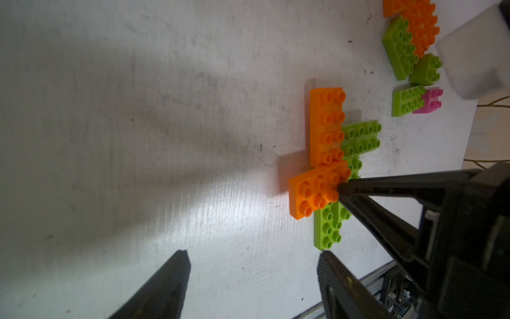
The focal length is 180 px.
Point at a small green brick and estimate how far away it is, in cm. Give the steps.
Location: (408, 101)
Edge pixels: (405, 89), (411, 112)
Span in pixels = √((411 − 405)² + (112 − 89)²) = 24 px
Physical span ≈ 3.2 cm
Depth = focal length × physical span / span in pixels = 180 × 3.2 / 24 = 24.0 cm
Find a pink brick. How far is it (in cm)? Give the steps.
Location: (431, 96)
Edge pixels: (422, 98), (439, 108)
Span in pixels = √((439 − 422)² + (108 − 98)²) = 20 px
Physical span ≈ 2.7 cm
Depth = focal length × physical span / span in pixels = 180 × 2.7 / 20 = 24.3 cm
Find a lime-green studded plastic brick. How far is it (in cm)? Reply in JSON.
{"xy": [399, 48], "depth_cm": 20.5}
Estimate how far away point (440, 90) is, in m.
0.252
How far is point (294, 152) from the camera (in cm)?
16.6
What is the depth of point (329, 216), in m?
0.188
